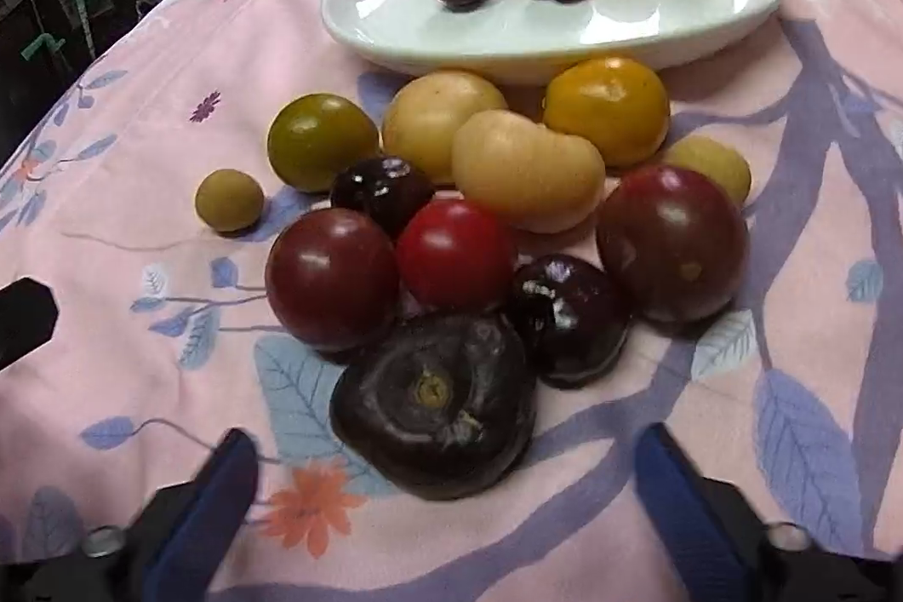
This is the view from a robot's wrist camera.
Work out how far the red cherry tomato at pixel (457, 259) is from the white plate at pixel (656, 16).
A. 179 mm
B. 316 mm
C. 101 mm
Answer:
A
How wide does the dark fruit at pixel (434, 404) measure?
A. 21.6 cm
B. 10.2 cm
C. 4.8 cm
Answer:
C
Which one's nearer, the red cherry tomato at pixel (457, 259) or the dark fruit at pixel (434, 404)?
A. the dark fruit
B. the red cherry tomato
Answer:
A
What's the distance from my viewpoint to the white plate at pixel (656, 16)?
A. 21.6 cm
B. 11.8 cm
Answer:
A
